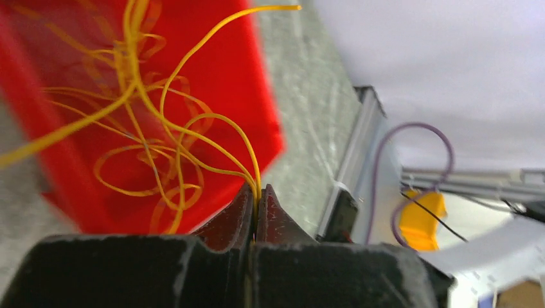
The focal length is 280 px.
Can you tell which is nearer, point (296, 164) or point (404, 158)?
point (296, 164)

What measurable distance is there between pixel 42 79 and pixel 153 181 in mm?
85

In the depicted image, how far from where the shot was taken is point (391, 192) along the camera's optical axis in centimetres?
60.2

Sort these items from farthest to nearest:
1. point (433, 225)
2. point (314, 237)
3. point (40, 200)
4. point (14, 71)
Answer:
point (433, 225) → point (314, 237) → point (40, 200) → point (14, 71)

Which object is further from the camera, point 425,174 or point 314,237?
point 425,174

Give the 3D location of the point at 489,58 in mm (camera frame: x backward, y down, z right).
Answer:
(-353, -126, 280)

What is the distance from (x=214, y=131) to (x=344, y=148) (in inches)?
10.68

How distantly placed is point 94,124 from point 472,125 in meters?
0.540

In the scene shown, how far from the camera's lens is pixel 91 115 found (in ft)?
0.540

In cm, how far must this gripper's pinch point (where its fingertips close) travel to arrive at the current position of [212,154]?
6.4

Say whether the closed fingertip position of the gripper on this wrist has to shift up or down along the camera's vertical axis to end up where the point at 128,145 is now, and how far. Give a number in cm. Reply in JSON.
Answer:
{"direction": "up", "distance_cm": 2.4}

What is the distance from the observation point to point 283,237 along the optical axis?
78mm

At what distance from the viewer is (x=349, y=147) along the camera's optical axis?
17.33 inches

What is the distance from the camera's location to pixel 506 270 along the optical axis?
1.100ft

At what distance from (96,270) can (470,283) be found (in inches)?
15.81

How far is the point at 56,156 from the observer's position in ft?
0.341

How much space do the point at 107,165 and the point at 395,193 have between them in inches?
23.73

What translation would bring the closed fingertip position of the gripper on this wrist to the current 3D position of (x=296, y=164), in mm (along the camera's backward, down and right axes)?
(-185, -7, 36)

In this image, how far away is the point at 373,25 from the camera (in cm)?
37.5

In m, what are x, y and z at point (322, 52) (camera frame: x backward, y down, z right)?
(-0.359, -0.135, 0.066)

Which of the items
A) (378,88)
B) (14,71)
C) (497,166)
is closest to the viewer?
(14,71)

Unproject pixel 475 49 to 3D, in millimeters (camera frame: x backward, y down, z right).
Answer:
(-350, -136, 259)

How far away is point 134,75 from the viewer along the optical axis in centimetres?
18.0

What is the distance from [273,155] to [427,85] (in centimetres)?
36.4

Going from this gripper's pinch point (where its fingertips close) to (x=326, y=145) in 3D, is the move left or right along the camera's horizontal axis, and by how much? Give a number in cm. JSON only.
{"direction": "right", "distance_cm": 8.2}

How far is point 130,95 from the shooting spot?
18.0 centimetres

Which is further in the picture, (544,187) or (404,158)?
(404,158)
